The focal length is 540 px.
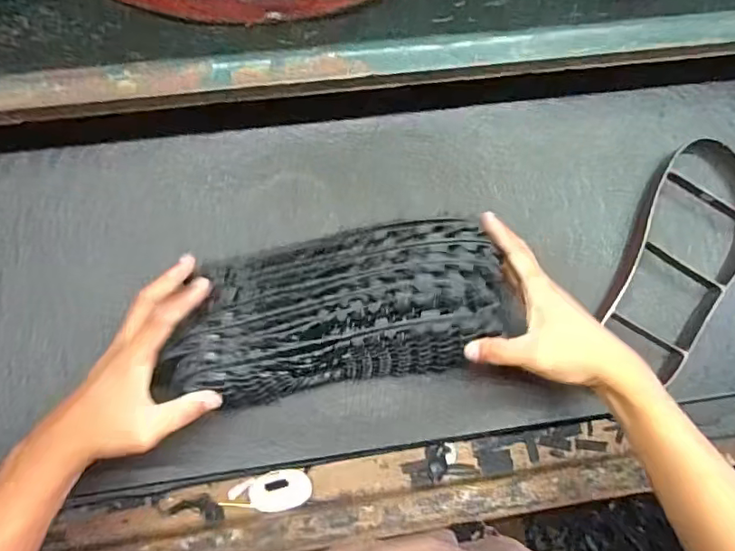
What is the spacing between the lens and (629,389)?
0.418 m

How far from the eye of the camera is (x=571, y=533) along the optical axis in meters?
1.395

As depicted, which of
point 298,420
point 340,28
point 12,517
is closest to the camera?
point 12,517

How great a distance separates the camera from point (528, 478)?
554 millimetres

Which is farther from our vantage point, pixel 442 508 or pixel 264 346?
pixel 442 508

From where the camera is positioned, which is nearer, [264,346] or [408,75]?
[264,346]

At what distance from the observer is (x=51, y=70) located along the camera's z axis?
1.535ft

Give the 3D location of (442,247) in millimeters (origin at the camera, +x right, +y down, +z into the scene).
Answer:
(64, -23, 456)

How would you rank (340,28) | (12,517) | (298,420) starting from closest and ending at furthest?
(12,517) → (340,28) → (298,420)

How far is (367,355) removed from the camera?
1.546 ft

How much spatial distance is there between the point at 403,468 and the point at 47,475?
0.330 metres

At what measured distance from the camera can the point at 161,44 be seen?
462 mm

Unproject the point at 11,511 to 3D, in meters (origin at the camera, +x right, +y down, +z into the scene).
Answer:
(-0.248, 0.165, 0.393)

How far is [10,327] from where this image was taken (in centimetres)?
53.8

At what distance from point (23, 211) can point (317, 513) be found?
420 millimetres

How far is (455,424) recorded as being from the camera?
1.758 ft

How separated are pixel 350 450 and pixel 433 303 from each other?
0.651ft

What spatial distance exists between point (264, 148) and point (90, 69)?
0.168 meters

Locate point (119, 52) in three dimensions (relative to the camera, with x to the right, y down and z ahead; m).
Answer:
(-0.204, -0.184, 0.460)

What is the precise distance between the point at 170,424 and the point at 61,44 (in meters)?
0.314

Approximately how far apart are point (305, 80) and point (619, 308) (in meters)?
0.395

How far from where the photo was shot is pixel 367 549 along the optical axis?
1.640 ft
